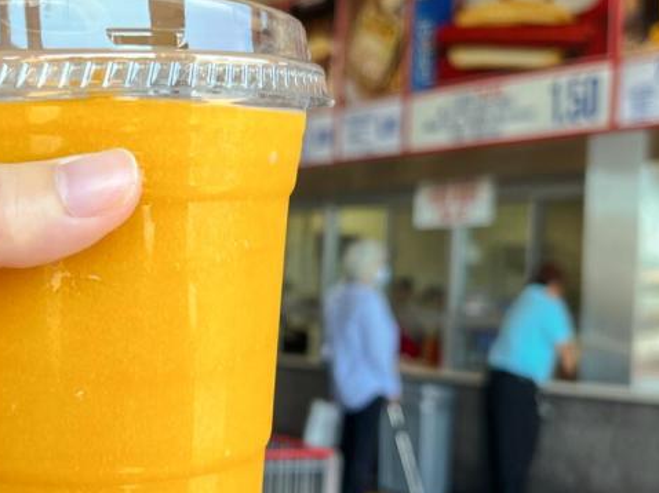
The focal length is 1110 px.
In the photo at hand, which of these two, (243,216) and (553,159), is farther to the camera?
(553,159)

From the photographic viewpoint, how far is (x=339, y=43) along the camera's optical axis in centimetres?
886

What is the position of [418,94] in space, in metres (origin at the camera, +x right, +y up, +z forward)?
(0.64, 1.11, 8.22)

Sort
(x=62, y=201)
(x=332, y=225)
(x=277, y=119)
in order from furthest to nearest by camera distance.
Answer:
(x=332, y=225), (x=277, y=119), (x=62, y=201)

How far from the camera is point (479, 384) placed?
8002 millimetres

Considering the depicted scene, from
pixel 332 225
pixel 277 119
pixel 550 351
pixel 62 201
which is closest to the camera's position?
pixel 62 201

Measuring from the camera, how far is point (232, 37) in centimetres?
74

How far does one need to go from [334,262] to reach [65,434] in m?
9.02

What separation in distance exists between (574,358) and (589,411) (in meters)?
0.40

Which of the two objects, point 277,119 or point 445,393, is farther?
point 445,393

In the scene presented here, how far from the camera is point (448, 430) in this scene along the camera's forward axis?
806 centimetres

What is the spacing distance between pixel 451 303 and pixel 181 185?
7966mm

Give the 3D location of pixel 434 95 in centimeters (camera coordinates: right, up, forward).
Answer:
(75, 109, 809)

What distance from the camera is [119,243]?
0.67 metres

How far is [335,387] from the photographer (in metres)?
6.98

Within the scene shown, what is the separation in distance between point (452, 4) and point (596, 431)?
3.09m

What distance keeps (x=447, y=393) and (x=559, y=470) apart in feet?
3.51

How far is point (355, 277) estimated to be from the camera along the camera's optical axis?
6890 millimetres

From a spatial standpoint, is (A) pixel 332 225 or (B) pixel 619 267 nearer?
(B) pixel 619 267

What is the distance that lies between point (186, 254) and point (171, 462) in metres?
0.13

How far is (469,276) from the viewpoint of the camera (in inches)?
337

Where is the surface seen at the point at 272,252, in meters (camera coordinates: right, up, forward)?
(-0.04, 0.00, 0.77)

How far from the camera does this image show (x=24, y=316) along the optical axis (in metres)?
0.68
